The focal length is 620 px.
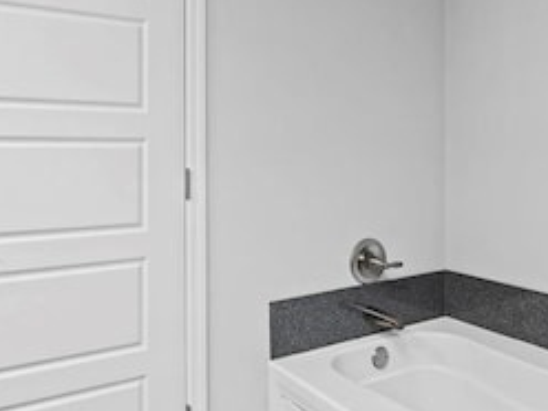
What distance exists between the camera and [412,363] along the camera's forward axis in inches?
97.6

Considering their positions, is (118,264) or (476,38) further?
(476,38)

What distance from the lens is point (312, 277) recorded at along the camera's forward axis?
2.33m

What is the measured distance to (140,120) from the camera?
75.6 inches

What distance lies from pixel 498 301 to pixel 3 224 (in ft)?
5.97

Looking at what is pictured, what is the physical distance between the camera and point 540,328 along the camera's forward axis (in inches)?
90.3

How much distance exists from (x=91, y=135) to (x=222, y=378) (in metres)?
0.93

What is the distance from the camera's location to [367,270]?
2435 mm

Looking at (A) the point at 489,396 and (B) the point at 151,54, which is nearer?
(B) the point at 151,54

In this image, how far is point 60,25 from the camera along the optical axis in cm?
177

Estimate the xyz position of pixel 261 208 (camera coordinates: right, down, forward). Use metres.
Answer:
(-0.04, 0.00, 2.19)

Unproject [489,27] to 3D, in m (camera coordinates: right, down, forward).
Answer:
(0.87, -0.72, 2.42)

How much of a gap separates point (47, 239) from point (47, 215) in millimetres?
70

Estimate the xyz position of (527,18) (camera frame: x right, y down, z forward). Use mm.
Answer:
(954, -707, 2256)

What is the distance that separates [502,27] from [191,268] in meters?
1.51

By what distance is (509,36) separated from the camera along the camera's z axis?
7.66ft

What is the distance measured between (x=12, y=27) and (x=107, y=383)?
1078 mm

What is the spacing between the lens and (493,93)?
2423 millimetres

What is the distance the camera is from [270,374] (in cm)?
225

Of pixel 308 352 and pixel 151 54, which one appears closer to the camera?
pixel 151 54

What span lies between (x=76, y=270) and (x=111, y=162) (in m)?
0.34
